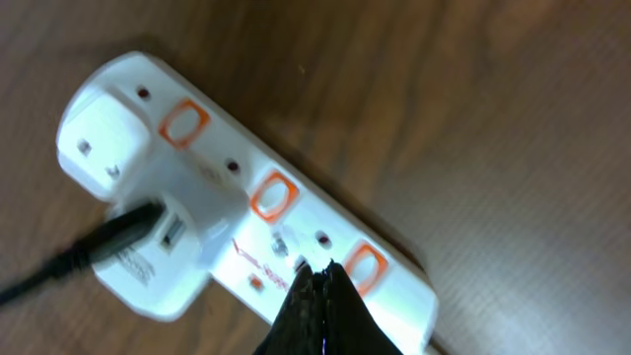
* **distance camera to the surface at 184,163:** 0.122 meters.
* **the surface at 464,198 camera depth:** 0.156 meters.
* **farther from lens, the surface at 219,291 or the surface at 556,233:** The surface at 219,291.
* **estimated depth of the surface at 51,173:** 0.189 meters.
* **lens-to-surface at 194,111 distance:** 0.149 meters.
* **distance camera to the surface at 416,214:** 0.160 meters.
